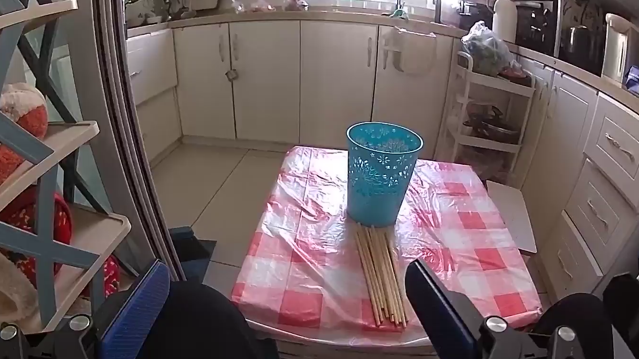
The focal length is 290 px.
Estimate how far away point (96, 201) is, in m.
0.41
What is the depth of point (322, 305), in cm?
37.0
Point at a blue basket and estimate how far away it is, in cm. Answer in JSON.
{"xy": [383, 190], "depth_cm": 46.4}
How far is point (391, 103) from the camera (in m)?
1.35
